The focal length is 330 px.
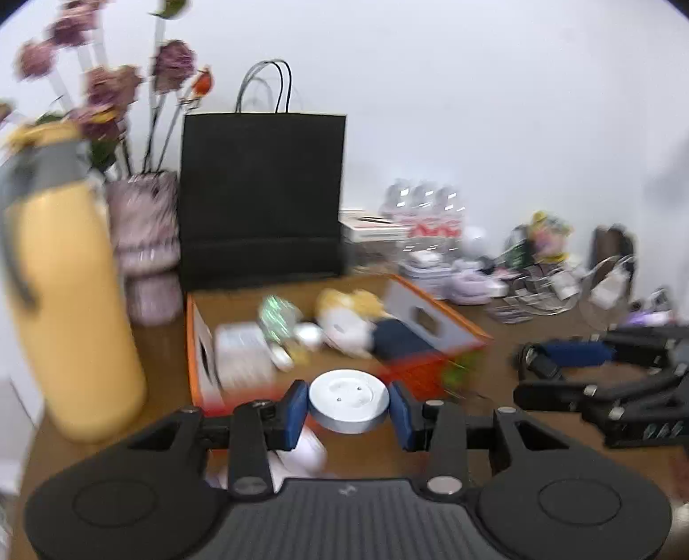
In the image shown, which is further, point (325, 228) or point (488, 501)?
point (325, 228)

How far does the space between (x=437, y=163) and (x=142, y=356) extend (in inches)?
26.05

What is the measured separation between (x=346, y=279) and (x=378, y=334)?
11.1 cm

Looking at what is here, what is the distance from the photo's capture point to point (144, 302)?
0.455m

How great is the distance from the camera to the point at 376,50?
53.1cm

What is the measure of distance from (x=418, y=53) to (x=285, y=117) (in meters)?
0.351

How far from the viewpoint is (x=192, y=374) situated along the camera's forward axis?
26.7cm

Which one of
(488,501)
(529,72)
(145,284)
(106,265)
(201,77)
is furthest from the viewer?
(529,72)

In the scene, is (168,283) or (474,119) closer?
(168,283)

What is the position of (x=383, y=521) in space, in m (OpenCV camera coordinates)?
(0.007, 0.042, 0.047)

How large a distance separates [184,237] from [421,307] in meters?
0.368

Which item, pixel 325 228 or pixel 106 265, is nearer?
pixel 106 265

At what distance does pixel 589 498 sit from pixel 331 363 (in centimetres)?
38.3

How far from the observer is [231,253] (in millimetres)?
485

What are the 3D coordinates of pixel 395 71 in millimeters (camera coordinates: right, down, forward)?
(97, -417, 561)

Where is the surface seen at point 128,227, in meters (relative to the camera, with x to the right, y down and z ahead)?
(-0.307, -0.081, 0.396)

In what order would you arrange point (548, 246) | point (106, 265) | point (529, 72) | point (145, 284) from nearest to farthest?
1. point (106, 265)
2. point (145, 284)
3. point (529, 72)
4. point (548, 246)

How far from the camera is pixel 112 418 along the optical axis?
26.2 centimetres

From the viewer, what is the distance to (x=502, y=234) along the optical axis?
2.663ft

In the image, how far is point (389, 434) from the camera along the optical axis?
303 mm

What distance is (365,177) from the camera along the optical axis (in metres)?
0.630

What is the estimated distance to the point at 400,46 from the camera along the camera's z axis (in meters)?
0.541

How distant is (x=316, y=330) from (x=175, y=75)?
1.276 ft
